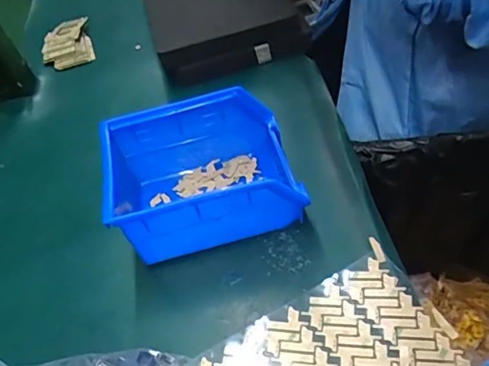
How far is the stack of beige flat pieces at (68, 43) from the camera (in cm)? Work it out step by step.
Edges: (41, 52), (91, 39)
Physical span ≈ 6.4 cm
Apparent span = √((91 - 41)² + (52 - 39)²) = 52 px
Focal length ≈ 480 px
Distance = focal length × physical span / apparent span = 480 × 6.4 / 52 = 59.1 cm
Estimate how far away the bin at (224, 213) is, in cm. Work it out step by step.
Edges: (101, 221), (290, 168)
Physical span ≈ 15.1 cm
Apparent span = √((290 - 101)² + (221 - 168)²) = 196 px
Distance = focal length × physical span / apparent span = 480 × 15.1 / 196 = 37.0 cm
